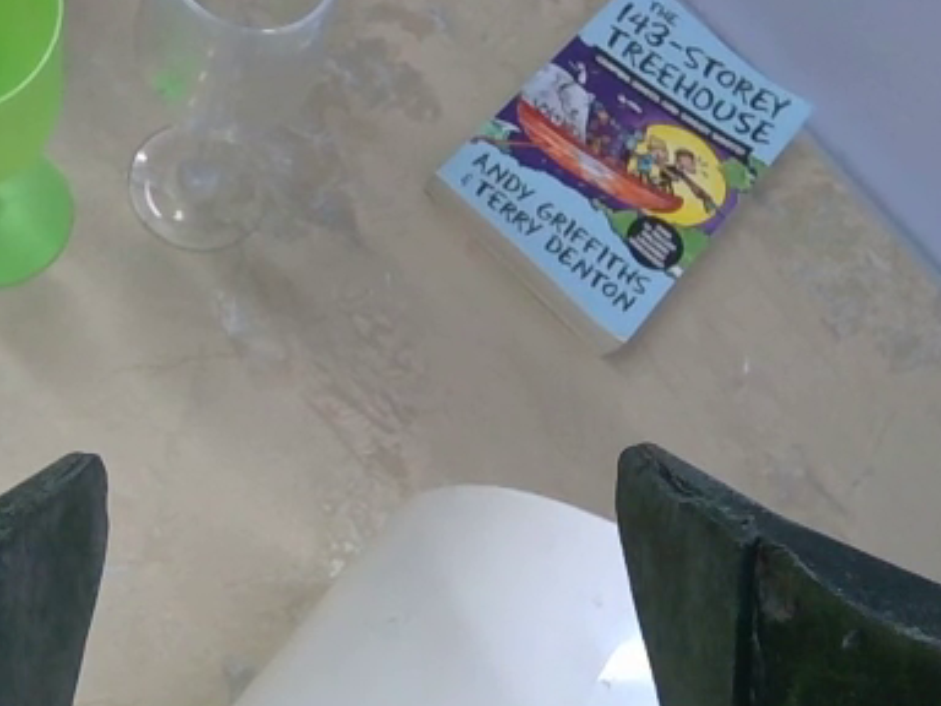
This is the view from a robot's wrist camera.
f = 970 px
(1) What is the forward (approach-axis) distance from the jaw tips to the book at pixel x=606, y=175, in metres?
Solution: 0.319 metres.
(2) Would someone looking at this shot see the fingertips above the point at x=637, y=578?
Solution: Yes.
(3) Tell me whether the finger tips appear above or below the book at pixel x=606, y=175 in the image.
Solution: Below.
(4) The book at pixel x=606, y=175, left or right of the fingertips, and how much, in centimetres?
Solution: Right by 13.4 centimetres.
